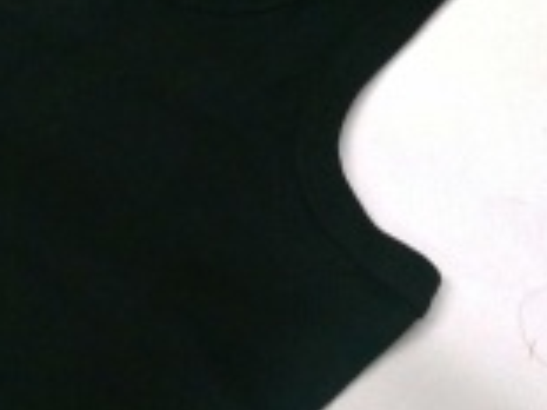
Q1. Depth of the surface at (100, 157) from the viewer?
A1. The camera is 28.7 cm from the surface at (100, 157).

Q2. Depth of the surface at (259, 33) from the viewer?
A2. The camera is 33.5 cm from the surface at (259, 33).

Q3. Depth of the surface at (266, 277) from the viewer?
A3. The camera is 25.6 cm from the surface at (266, 277).

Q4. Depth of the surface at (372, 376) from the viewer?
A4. The camera is 23.7 cm from the surface at (372, 376).

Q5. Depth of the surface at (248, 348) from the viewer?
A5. The camera is 23.8 cm from the surface at (248, 348).

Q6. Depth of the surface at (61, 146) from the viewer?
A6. The camera is 29.1 cm from the surface at (61, 146).

